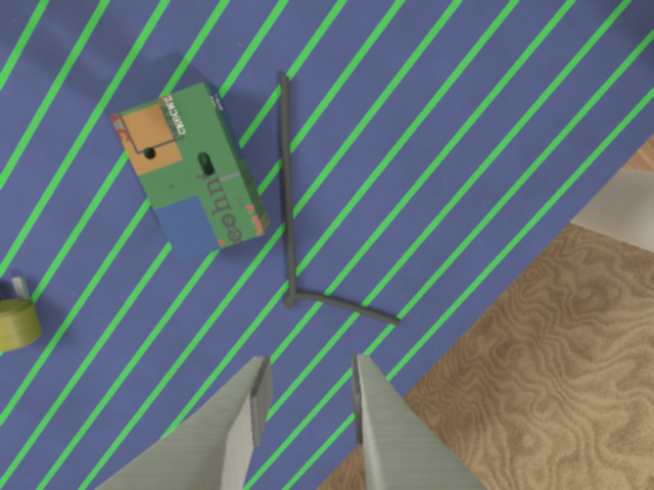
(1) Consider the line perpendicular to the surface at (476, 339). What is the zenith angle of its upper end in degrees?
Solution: 90
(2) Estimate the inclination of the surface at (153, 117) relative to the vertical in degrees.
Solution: 90
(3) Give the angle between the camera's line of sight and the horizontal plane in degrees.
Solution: 74
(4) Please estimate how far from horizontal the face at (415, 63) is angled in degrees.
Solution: 0
